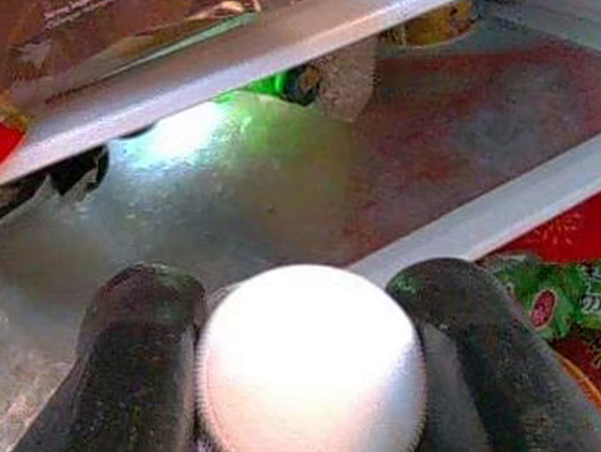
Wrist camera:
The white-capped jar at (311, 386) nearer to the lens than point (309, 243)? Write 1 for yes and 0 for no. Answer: 1
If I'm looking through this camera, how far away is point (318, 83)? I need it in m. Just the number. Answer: 0.534
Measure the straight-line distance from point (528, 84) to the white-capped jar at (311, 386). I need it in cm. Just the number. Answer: 49.4
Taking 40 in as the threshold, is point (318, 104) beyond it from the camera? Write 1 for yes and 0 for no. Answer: 0
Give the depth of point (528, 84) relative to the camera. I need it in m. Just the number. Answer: 0.533
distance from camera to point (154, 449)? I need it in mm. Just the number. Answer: 61
